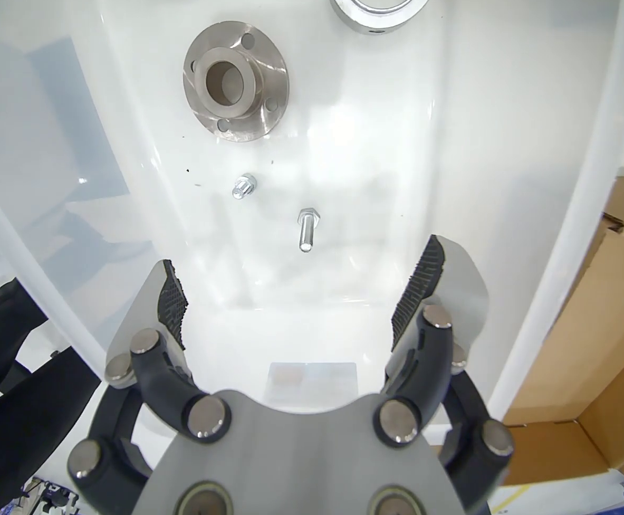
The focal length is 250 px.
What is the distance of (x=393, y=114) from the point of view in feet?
0.452

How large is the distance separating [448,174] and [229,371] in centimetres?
30.1

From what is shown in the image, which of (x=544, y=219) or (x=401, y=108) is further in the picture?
(x=544, y=219)

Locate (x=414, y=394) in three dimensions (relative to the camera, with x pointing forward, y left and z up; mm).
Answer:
(67, -26, -36)

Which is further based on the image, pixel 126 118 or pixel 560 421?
pixel 560 421

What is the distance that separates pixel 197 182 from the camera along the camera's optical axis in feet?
0.542

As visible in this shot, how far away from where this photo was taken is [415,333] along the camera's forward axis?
0.270 feet

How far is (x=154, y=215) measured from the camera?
180mm

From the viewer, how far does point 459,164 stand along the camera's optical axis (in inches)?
5.99

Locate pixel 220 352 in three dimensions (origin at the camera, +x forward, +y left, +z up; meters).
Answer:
(0.283, 0.105, -0.107)

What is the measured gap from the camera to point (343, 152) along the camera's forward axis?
151mm

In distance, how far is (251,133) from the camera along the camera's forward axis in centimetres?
14.0

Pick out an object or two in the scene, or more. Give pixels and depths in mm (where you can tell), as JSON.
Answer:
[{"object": "round metal flange", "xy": [266, 81], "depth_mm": 124}, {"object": "shiny ring", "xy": [369, 22]}, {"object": "small bolt", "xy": [305, 231], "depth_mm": 166}]

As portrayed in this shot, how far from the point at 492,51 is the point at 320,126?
97 mm

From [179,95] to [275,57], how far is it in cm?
6.0

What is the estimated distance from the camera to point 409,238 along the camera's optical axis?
184 mm

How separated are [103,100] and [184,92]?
2.06 inches

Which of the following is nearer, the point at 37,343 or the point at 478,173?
the point at 478,173
